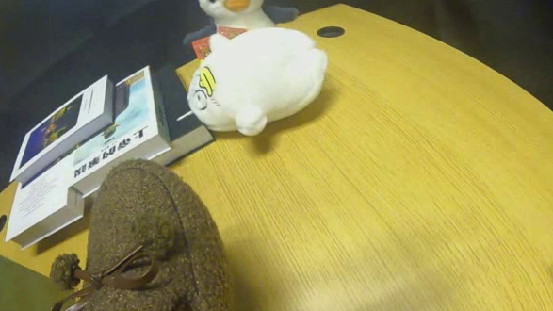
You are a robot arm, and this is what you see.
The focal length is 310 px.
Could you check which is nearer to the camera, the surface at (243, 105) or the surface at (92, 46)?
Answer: surface at (243, 105)
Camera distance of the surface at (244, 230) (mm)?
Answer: 331
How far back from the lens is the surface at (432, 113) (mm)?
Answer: 376
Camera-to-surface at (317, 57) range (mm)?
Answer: 378
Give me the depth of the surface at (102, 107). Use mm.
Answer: 434
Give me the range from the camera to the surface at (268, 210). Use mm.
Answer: 341
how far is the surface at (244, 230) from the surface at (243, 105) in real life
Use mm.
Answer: 172
